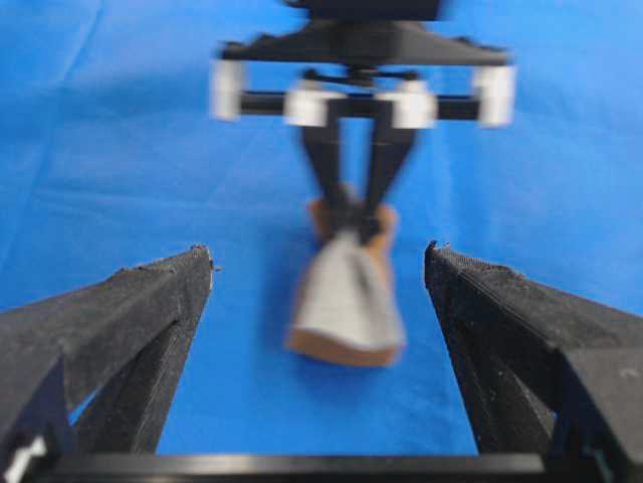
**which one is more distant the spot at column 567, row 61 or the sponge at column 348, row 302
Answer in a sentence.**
Between the spot at column 567, row 61 and the sponge at column 348, row 302, the object deeper in the scene is the spot at column 567, row 61.

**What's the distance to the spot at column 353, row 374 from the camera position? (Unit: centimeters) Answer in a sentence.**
Measured from the camera, the spot at column 353, row 374 is 34.8 cm away.

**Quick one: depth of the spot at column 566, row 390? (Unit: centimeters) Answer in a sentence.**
The spot at column 566, row 390 is at a depth of 8.9 cm.

